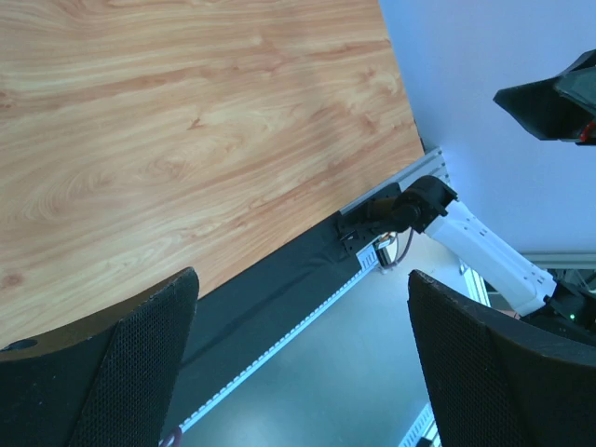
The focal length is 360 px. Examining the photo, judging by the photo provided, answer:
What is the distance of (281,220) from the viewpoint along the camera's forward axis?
0.553 m

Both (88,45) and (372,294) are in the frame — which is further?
(372,294)

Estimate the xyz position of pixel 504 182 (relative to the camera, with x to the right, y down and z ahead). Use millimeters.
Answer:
(447, -99, 807)

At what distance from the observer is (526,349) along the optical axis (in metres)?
0.073

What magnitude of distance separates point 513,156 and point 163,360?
0.842m

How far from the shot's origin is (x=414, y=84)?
835 mm

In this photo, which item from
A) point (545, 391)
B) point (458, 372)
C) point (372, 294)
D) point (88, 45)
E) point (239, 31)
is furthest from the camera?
point (372, 294)

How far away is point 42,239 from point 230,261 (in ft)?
0.696

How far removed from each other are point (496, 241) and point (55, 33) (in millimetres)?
620

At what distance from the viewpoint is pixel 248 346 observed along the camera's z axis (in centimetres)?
49.5

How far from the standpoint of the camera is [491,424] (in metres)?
0.082

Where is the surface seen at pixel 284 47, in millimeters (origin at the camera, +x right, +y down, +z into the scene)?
(-32, -284, 575)

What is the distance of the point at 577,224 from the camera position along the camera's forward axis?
0.748 m

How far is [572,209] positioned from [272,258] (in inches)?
25.23

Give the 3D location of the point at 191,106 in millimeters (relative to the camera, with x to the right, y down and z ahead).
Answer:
(-146, -155, 468)

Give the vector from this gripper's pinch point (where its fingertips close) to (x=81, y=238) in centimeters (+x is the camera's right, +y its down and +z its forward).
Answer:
(-23.4, -0.7, 23.0)

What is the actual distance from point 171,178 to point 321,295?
0.963 ft

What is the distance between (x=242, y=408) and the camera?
0.484m

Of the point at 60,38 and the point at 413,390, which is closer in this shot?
the point at 60,38

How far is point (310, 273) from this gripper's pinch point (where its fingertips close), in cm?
43.2

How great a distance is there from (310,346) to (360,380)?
0.140 metres

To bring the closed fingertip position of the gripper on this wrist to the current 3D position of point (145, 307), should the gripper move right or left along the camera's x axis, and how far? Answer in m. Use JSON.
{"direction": "left", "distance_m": 0.042}

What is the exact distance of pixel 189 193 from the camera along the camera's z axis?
460 mm

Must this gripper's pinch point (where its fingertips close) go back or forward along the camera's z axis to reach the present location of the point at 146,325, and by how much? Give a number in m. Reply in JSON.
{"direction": "back", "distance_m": 0.049}

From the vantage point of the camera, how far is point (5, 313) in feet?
1.101

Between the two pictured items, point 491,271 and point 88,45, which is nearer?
point 88,45

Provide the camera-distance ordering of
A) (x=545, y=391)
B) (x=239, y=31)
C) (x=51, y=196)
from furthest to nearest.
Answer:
1. (x=239, y=31)
2. (x=51, y=196)
3. (x=545, y=391)
